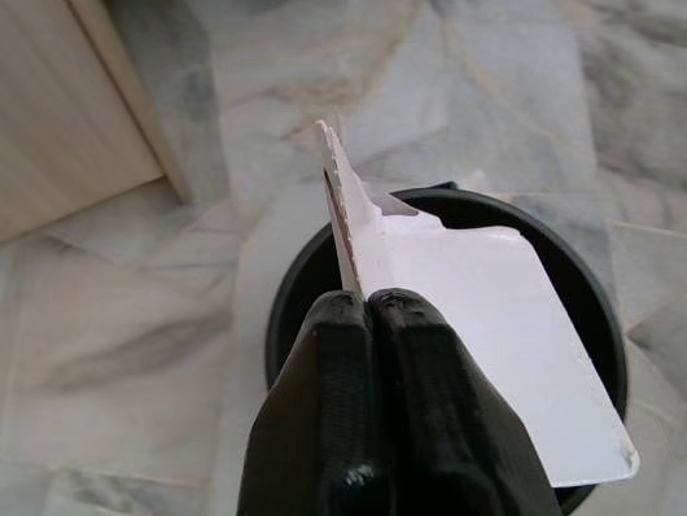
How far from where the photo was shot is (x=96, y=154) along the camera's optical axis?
22.14 inches

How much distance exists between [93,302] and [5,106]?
1.057 feet

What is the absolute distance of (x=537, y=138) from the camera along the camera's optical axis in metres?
0.824

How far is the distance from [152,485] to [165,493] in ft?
0.061

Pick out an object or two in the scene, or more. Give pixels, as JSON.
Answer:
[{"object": "white card", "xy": [477, 336]}]

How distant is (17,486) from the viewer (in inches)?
24.43

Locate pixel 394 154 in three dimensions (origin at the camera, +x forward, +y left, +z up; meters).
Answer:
(0.799, -0.076, 0.155)

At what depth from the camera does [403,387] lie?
6.6 cm

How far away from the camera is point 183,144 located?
78.0cm

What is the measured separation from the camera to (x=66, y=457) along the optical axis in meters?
0.635

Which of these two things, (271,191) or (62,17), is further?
(271,191)

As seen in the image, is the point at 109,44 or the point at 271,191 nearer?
the point at 109,44

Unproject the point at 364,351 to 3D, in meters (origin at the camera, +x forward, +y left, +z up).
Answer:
(0.067, -0.003, -0.012)

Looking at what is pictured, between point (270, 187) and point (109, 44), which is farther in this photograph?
point (270, 187)

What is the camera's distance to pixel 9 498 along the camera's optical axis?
61.6 cm

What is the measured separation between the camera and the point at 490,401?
6.5 cm

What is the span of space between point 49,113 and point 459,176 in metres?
0.544

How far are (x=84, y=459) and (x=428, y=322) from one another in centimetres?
69.2
